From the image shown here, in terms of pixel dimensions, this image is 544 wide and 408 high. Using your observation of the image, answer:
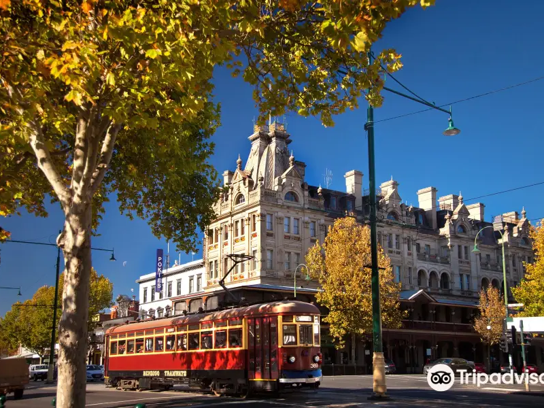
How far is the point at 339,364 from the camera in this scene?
52.1 m

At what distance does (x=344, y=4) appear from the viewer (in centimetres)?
836

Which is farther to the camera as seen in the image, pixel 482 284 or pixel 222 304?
pixel 482 284

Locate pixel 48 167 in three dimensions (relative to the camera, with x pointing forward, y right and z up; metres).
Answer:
(10.49, -4.11, 0.67)

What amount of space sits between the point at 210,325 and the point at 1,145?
12.3 meters

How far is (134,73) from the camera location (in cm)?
1053

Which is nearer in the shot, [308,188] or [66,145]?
[66,145]

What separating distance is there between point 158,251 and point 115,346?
36.4 metres

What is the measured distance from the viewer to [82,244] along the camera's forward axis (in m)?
9.93

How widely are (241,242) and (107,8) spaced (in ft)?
153

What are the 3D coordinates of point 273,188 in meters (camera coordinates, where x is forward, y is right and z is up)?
(57.09, 0.10, 1.60)

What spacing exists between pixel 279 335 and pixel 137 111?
12.2m

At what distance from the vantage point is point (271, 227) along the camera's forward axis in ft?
179

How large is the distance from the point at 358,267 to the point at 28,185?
110ft

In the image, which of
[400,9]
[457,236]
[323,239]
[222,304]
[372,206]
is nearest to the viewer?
[400,9]

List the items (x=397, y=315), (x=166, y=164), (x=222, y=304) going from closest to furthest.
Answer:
1. (x=166, y=164)
2. (x=222, y=304)
3. (x=397, y=315)

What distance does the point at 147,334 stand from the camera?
27.1 m

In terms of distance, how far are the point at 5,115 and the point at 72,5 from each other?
248 cm

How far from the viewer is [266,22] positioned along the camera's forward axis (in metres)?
10.2

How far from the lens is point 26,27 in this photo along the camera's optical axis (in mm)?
10822

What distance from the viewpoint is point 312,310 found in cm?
2117

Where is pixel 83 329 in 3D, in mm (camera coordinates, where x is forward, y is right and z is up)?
(9723, -3210, -2142)

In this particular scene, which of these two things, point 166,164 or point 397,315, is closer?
point 166,164
